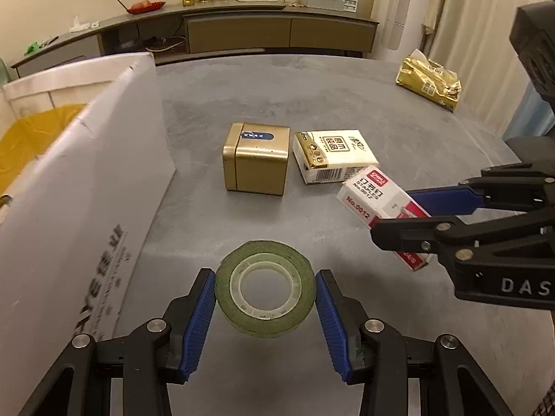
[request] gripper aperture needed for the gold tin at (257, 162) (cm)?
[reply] 5.1 cm
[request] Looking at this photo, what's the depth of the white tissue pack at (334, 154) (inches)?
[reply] 9.3 in
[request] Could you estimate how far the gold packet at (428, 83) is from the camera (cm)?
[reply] 38.8 cm
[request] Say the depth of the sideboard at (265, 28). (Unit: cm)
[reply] 120.7 cm
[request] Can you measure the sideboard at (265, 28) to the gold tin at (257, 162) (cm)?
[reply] 138.2 cm
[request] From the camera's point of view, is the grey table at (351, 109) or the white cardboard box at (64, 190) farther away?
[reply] the grey table
